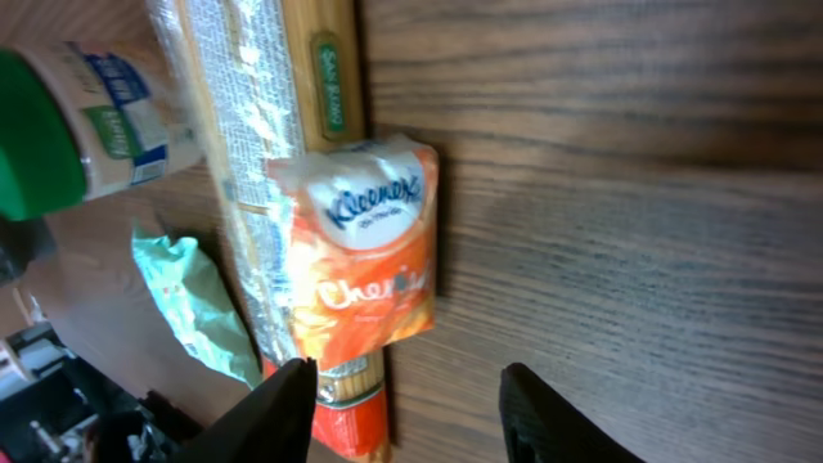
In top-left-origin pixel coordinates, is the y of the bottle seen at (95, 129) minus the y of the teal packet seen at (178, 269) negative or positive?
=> negative
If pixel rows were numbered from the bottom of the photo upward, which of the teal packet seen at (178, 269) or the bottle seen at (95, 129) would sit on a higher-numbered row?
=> the bottle
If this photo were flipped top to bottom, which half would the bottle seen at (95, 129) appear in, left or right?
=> left
